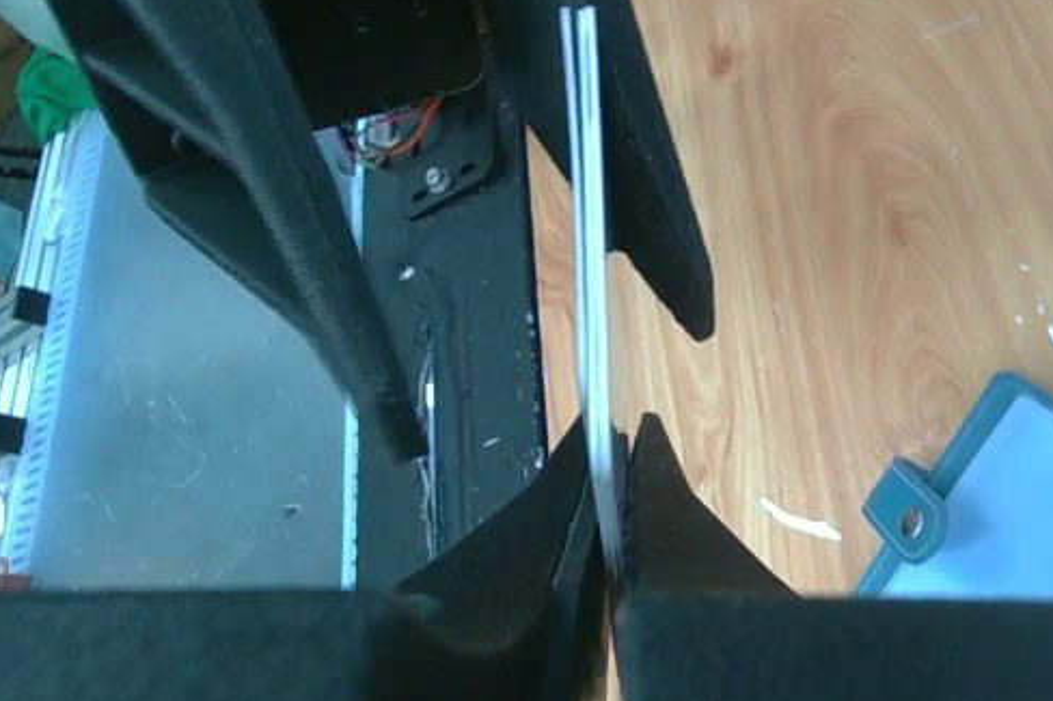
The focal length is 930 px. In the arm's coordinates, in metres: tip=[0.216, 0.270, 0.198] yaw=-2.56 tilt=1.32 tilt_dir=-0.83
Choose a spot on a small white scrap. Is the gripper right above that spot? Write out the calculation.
Small white scrap: at (818, 529)
Going straight down, the gripper lands at: (623, 431)
Gap right in the picture ≈ -0.044 m (measured parallel to the ground, though from here the point appears right of the landing spot)
Gap up in the picture ≈ 0.016 m (measured parallel to the ground, though from here the point appears below the landing spot)
Picture right, in the arm's axes = (cos(yaw), sin(yaw)) = (cos(-2.56), sin(-2.56)) = (-0.836, -0.549)
Picture up, in the arm's axes = (-sin(yaw), cos(yaw)) = (0.549, -0.836)
Move = gap right × picture right + gap up × picture up = -0.044 × (-0.836, -0.549) + 0.016 × (0.549, -0.836) = (0.046, 0.011) m
Goal = tip + move = (0.216, 0.270) + (0.046, 0.011) = (0.262, 0.281) m
Length of the move = √(0.046² + 0.011²) = 0.047 m
Lined up (within 0.02 m)? 0.047 ≥ 0.02, so no
